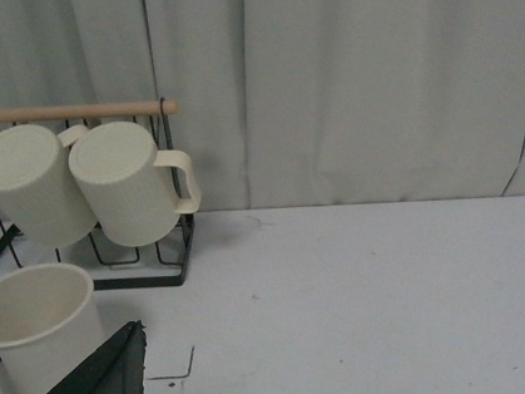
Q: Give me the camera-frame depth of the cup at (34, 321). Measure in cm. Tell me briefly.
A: Approximately 42.6cm.
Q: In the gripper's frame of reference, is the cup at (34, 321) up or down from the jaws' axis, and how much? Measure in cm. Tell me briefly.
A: Shift 22.5cm down.
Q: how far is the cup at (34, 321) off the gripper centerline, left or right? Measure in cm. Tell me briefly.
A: My estimate is 22.7cm to the left.
